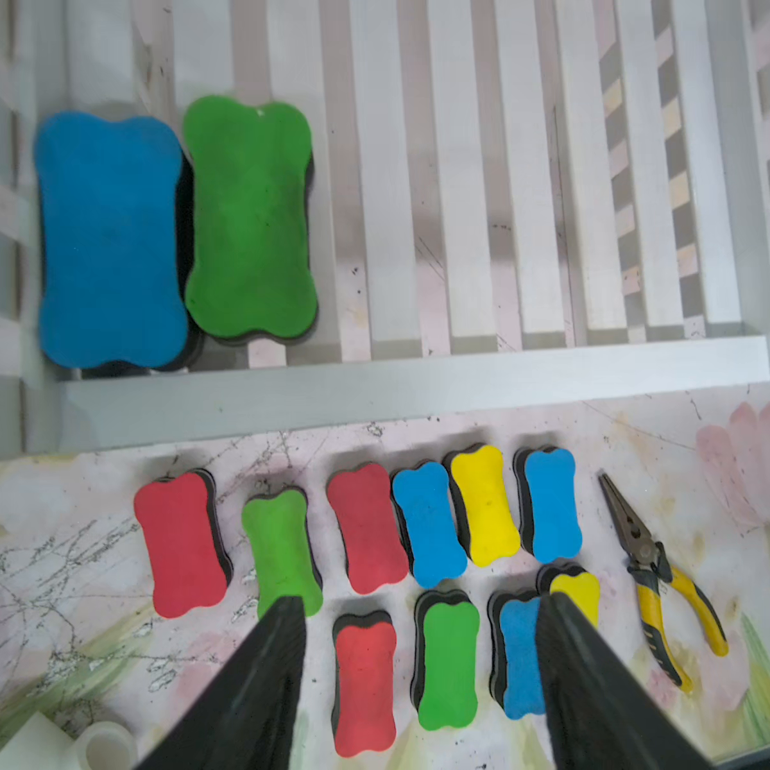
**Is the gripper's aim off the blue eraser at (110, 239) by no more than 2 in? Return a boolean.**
False

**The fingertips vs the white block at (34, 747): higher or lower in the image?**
Higher

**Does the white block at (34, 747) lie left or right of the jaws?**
left

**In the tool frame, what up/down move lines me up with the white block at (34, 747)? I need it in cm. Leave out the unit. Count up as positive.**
-16.2

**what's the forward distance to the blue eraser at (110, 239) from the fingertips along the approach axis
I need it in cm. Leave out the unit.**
6.6

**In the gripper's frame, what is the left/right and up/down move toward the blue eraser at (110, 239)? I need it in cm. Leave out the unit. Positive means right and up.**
-9.0, 6.4

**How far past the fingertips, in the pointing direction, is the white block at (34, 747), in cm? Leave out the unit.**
5.0

